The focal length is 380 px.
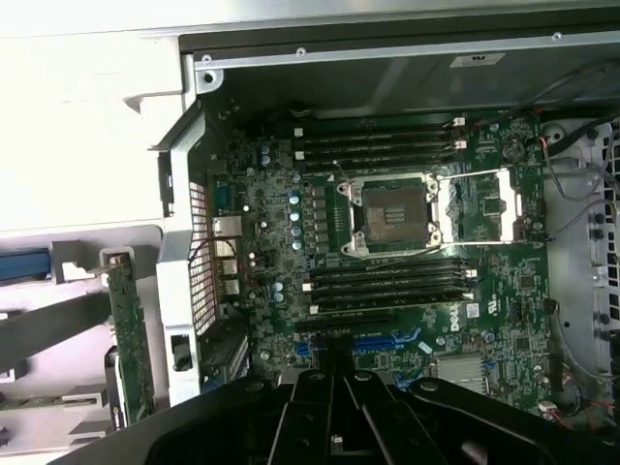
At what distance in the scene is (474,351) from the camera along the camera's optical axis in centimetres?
35.8

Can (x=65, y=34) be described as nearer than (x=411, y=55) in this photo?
No

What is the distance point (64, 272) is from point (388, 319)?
0.294 meters

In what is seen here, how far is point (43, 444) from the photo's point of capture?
0.369 m

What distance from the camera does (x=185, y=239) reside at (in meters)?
0.212

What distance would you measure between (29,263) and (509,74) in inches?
15.48

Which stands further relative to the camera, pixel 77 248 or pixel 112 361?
pixel 77 248

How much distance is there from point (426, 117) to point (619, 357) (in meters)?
0.263

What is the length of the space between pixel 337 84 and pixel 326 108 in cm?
5.6

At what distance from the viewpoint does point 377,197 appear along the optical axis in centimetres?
35.1

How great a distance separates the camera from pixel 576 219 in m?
0.368

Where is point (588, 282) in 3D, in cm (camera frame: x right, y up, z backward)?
(27.5, -4.5, -37.1)

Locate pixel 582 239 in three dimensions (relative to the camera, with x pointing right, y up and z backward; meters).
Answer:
(0.269, -0.003, -0.370)

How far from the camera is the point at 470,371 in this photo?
0.355 metres

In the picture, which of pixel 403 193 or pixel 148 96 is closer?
pixel 148 96

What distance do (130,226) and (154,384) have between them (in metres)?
0.155

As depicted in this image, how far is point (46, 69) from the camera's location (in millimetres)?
365

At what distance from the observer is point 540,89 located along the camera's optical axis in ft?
1.000

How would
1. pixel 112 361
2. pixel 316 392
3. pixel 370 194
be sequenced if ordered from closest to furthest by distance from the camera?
pixel 316 392 → pixel 112 361 → pixel 370 194

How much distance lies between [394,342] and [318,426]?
0.286 meters

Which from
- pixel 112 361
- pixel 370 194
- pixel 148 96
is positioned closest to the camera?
pixel 148 96

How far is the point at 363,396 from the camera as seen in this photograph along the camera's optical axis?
0.325 ft

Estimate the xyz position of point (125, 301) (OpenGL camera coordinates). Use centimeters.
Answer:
(-15.0, -5.3, -31.0)
